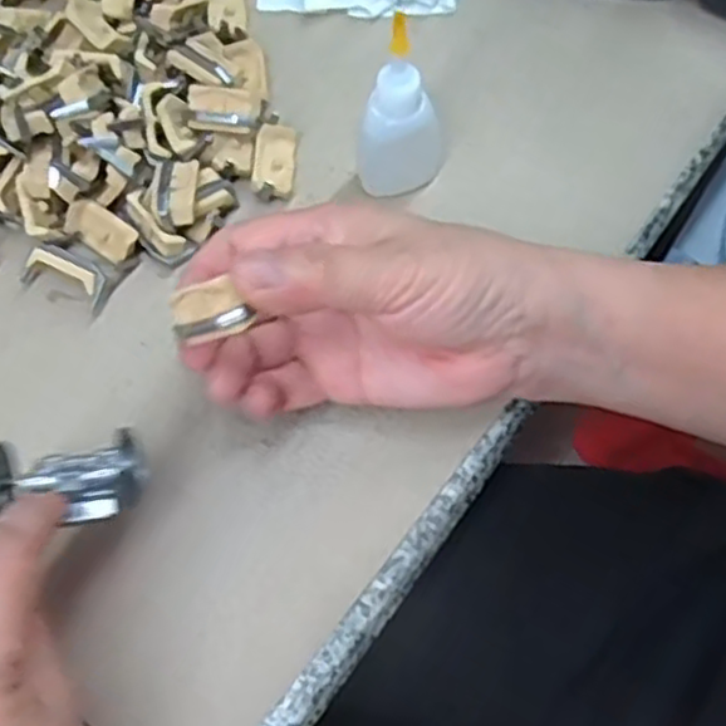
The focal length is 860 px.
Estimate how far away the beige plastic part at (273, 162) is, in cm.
37.1
